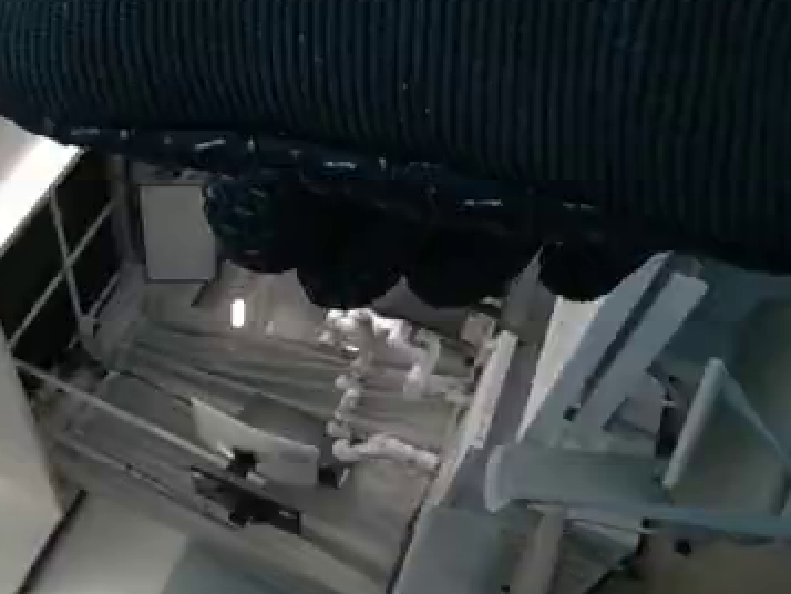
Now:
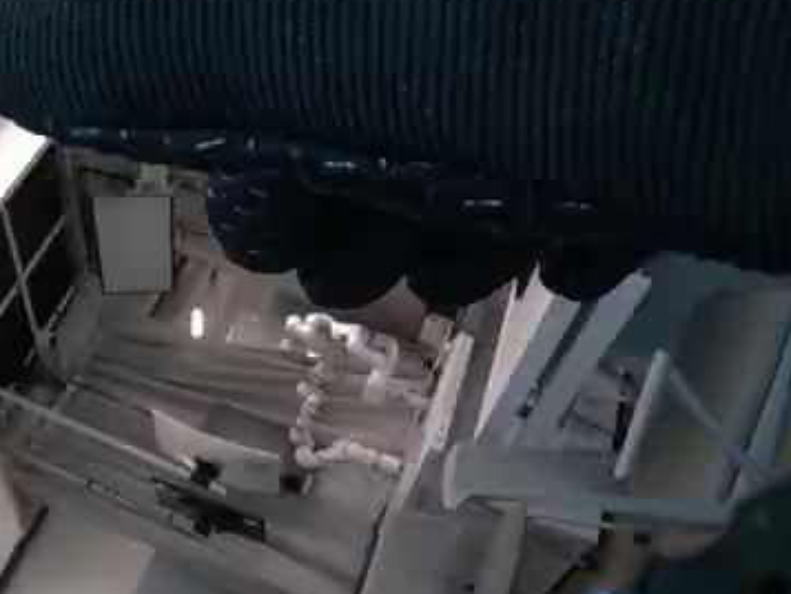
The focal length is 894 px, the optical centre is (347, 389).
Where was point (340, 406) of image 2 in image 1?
[379, 401]
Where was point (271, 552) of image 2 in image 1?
[305, 545]
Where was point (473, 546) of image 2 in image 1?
[509, 547]
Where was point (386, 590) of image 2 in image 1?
[420, 587]
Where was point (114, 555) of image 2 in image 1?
[149, 541]
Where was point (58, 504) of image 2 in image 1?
[97, 488]
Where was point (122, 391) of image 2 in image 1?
[163, 379]
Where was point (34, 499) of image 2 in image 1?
[73, 483]
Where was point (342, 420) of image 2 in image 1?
[381, 415]
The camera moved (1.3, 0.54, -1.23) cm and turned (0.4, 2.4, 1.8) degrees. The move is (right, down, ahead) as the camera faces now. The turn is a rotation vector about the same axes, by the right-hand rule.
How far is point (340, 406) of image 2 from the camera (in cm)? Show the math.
Same point in image 1: (379, 401)
Lens distortion: small
Without the rotation = (379, 401) rotated by (-0.4, -2.4, -1.8) degrees = (342, 407)
Shift in x = 342 - 340 = 2 px, too small to triangulate
Estimated depth: about 460.7 cm
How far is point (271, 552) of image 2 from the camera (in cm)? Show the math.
Same point in image 1: (305, 545)
Lens distortion: small
Without the rotation = (305, 545) rotated by (-0.4, -2.4, -1.8) degrees = (272, 554)
Shift in y = 554 - 552 = 2 px, too small to triangulate
Estimated depth: about 440.4 cm
